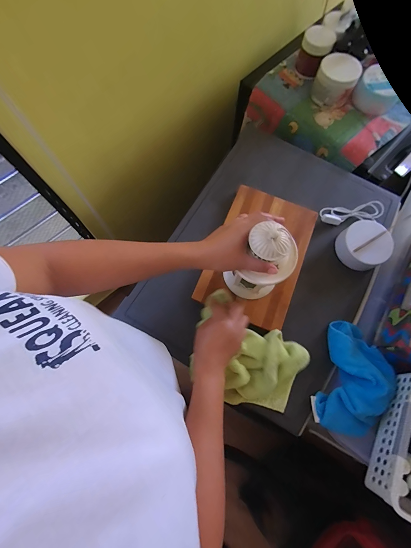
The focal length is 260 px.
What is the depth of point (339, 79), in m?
0.584
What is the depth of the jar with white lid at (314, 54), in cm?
63.5
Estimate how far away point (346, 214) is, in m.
0.556
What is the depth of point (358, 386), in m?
0.429
